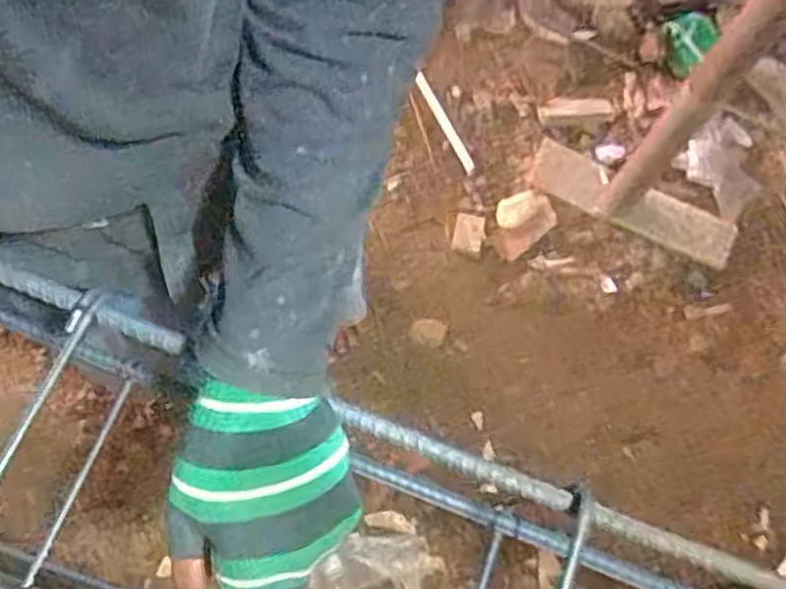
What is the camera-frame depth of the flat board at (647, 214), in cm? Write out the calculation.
Opposite edges: (532, 160), (732, 251)
Physical size parallel to the image plane ≈ 41.1 cm
Size in the image = √((732 - 532)² + (251 - 160)²) = 220 px
Focal length ≈ 760 px
Distance = focal length × physical size / size in the image = 760 × 41.1 / 220 = 142.0 cm
